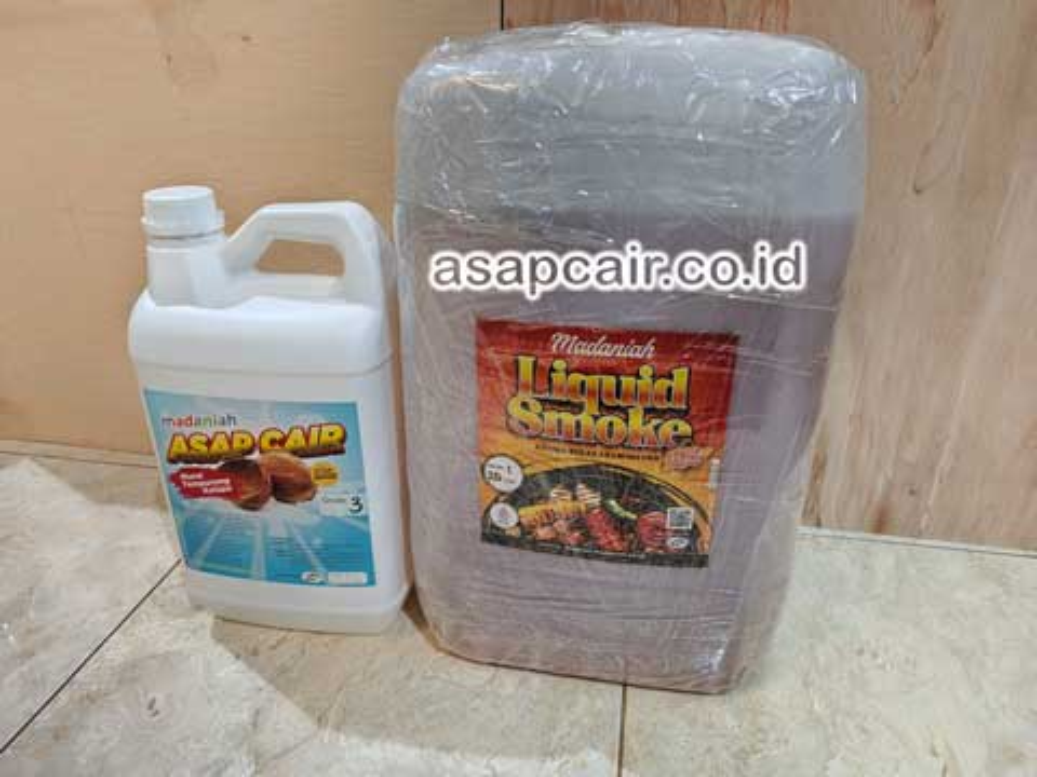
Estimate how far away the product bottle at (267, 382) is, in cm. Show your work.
Endpoints: (267, 204), (295, 628)
True span: about 32.4 cm
Span in pixels = sqrt((295 - 267)^2 + (628 - 204)^2) = 425 px
Focal length: about 690 px
Distance from the camera = focal length * true span / span in pixels = 690 * 32.4 / 425 = 52.6 cm
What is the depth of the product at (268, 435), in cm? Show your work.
Endpoints: (274, 203), (303, 630)
True span: about 32.6 cm
Span in pixels = sqrt((303 - 274)^2 + (630 - 203)^2) = 428 px
Distance from the camera = focal length * true span / span in pixels = 690 * 32.6 / 428 = 52.6 cm
